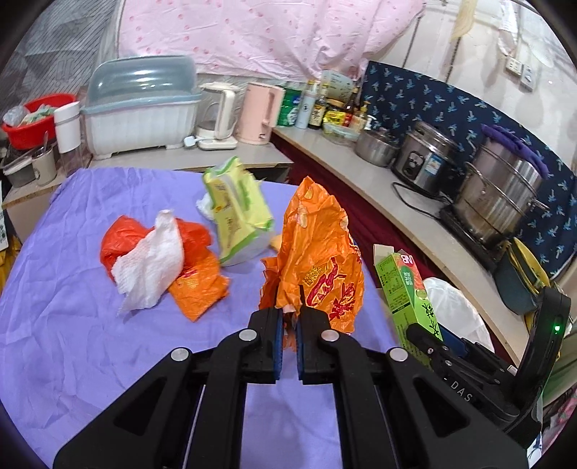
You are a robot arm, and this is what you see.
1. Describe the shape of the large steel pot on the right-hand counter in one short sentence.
The pot is round and cylindrical.
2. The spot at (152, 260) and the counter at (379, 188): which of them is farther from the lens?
counter
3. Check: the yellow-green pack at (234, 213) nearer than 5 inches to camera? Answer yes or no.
no
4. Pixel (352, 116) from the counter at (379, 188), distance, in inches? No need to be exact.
24
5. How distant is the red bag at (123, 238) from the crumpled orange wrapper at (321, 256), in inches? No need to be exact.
10
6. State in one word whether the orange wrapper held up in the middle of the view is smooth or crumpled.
Crumpled
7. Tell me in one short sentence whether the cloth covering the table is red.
No, the cloth on the table is purple.
